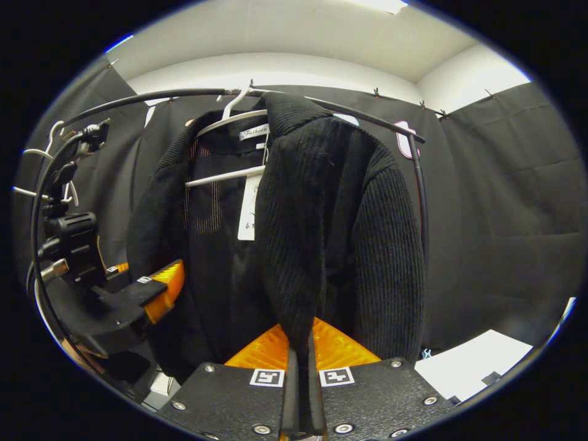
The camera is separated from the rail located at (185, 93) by 8.8 inches.
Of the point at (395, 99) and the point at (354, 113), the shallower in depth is the point at (354, 113).
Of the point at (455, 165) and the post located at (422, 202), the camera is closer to the post located at (422, 202).
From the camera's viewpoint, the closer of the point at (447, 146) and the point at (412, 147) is the point at (412, 147).
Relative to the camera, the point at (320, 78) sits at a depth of 41.2 inches.
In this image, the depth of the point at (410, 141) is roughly 14.4 inches.
